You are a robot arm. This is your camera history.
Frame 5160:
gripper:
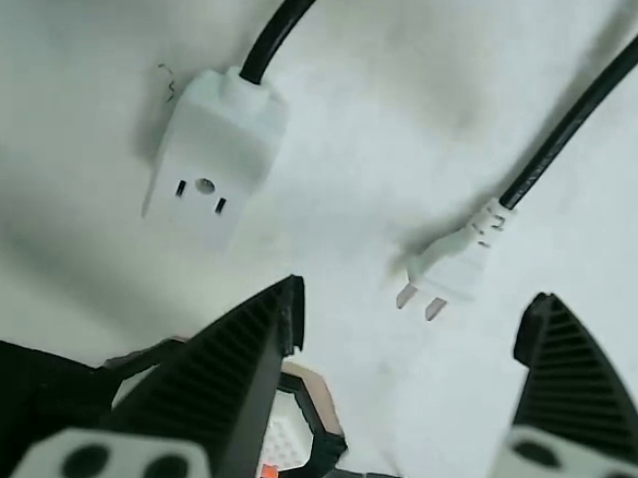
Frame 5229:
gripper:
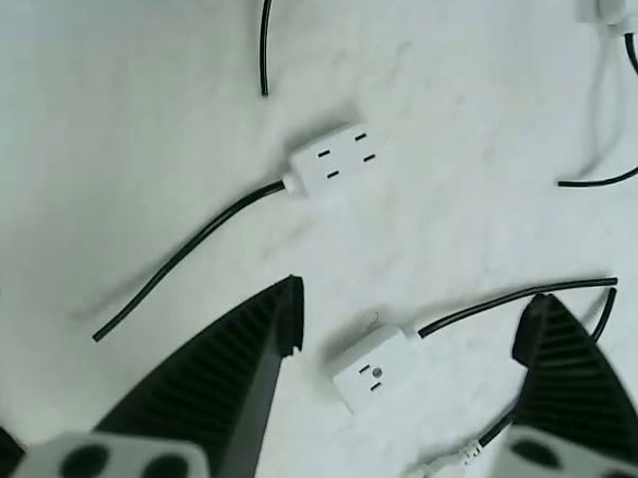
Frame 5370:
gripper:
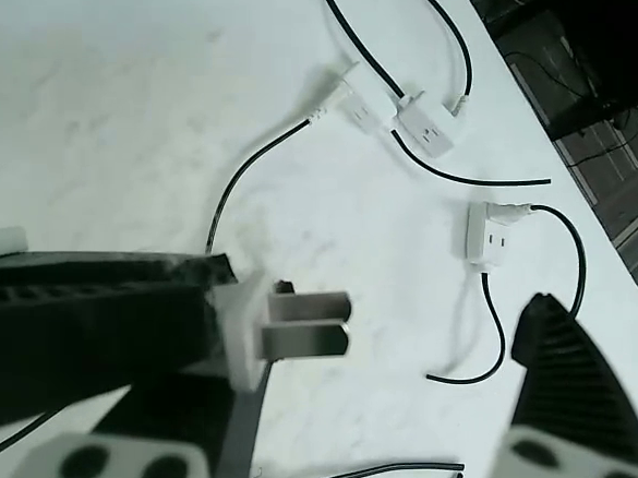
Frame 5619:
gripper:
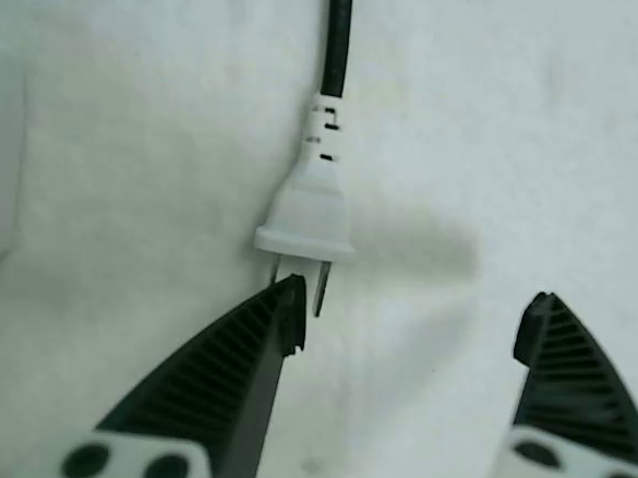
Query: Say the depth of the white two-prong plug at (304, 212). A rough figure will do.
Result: The depth is 11 centimetres.
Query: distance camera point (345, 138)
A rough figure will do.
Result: That's 12 centimetres.
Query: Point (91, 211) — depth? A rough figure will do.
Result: Looks like 12 centimetres.
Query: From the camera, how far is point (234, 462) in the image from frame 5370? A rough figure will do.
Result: Around 9 centimetres.
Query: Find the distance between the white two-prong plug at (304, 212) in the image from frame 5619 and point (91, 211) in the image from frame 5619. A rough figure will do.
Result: Around 5 centimetres, point to point.
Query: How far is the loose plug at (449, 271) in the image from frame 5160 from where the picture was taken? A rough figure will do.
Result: Approximately 16 centimetres.
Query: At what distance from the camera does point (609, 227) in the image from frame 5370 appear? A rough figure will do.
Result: Point (609, 227) in the image from frame 5370 sits about 153 centimetres away.
